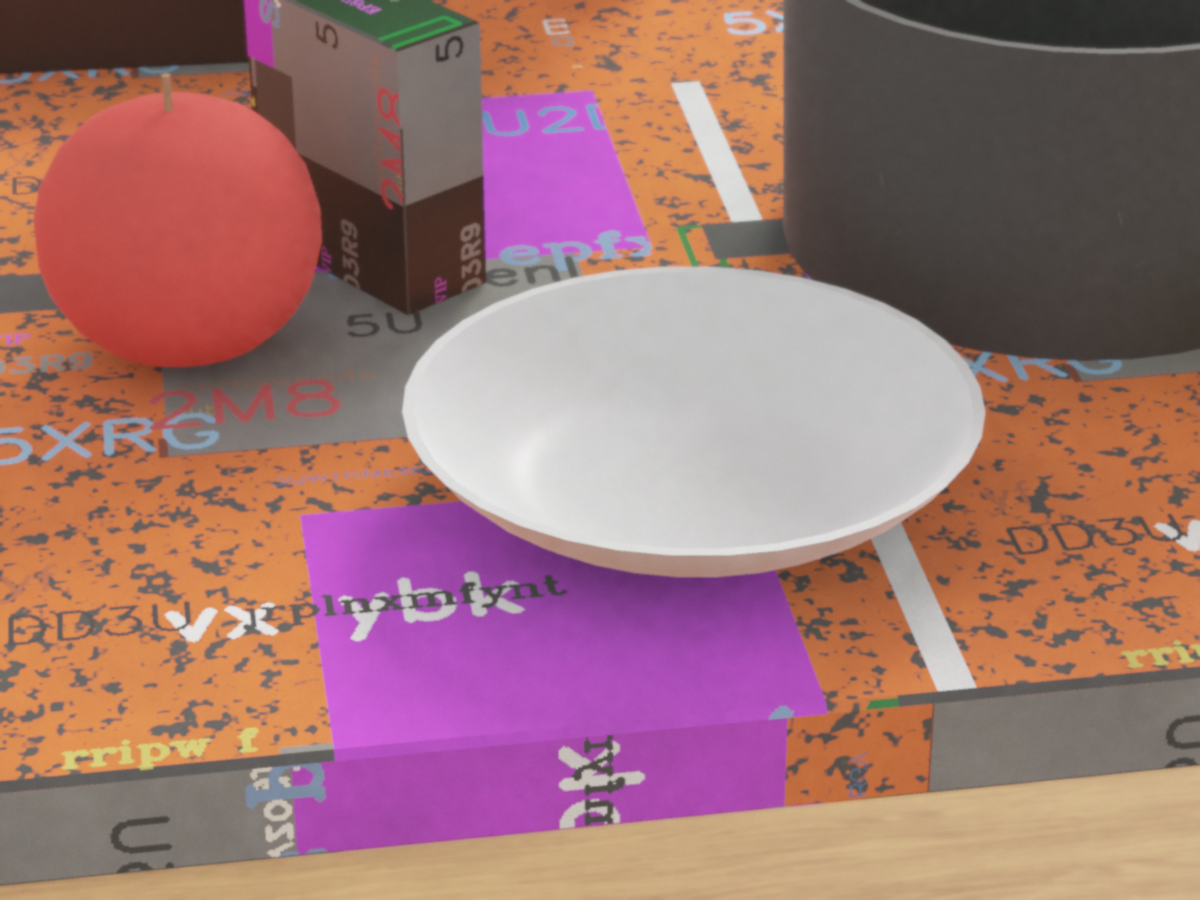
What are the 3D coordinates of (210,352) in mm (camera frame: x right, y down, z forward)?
(-107, -27, 855)

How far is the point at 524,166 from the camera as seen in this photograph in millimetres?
991

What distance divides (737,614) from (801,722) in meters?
0.043

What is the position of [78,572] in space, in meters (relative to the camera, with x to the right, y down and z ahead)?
(-0.132, 0.031, 0.787)

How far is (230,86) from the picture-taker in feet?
3.432

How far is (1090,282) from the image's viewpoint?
2.843 feet

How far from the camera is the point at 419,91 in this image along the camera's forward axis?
0.873 meters

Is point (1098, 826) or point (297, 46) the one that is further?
point (1098, 826)

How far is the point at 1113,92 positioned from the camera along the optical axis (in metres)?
0.836

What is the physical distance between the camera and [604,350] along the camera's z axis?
85.9 cm

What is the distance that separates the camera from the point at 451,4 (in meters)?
1.107

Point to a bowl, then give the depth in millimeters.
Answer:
[693, 418], 845 millimeters

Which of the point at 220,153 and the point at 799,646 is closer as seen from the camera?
the point at 799,646

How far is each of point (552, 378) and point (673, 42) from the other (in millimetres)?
260

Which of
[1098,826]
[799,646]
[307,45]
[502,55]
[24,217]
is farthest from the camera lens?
[1098,826]

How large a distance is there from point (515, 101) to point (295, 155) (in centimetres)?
18.2

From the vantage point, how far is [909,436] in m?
0.819

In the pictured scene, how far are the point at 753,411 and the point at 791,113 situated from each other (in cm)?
11.2
